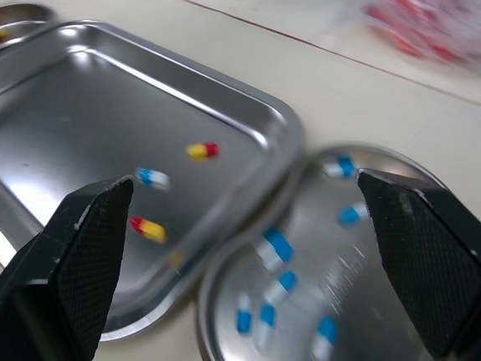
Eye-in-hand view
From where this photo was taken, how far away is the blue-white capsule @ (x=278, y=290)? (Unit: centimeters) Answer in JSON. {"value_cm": 18.0}
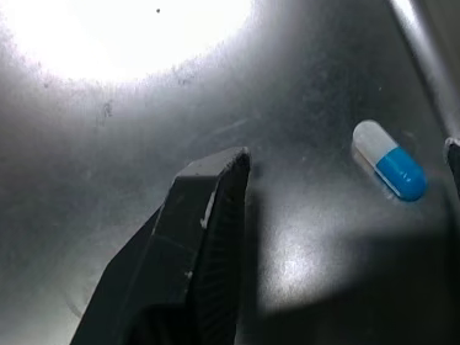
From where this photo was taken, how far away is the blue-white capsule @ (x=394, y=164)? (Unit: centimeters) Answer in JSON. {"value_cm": 10.3}
